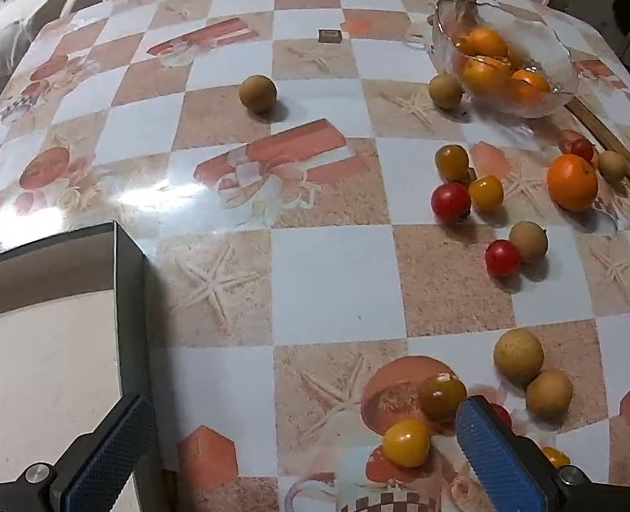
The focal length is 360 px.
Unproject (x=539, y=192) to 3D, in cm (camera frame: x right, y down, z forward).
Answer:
(15.2, -4.6, 21.2)

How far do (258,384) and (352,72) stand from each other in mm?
226

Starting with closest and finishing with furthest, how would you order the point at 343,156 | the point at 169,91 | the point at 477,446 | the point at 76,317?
the point at 477,446 → the point at 76,317 → the point at 343,156 → the point at 169,91

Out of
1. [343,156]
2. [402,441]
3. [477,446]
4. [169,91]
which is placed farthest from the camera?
[169,91]

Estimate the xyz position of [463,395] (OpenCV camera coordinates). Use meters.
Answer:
(0.068, 0.062, 0.147)

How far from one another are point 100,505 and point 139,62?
1.084 ft

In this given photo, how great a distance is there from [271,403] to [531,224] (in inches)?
6.59

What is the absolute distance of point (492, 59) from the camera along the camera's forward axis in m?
0.232

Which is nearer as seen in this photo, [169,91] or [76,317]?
[76,317]

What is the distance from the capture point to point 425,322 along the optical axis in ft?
0.576

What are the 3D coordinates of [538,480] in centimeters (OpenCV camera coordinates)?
(5.1, 4.8, 5.8)

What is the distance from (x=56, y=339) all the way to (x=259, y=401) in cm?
12.3

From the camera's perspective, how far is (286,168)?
21.3 cm

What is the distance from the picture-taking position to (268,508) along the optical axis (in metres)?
0.137

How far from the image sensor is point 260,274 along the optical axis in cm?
18.5

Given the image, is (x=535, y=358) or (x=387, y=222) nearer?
(x=535, y=358)

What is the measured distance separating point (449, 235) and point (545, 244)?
5.8 cm

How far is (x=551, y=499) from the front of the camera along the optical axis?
0.169 ft

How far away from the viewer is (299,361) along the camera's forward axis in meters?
0.167

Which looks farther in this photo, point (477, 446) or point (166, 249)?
point (166, 249)

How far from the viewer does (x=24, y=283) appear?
0.583ft

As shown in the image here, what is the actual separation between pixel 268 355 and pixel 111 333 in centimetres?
8.7

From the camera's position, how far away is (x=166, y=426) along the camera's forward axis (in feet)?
0.499
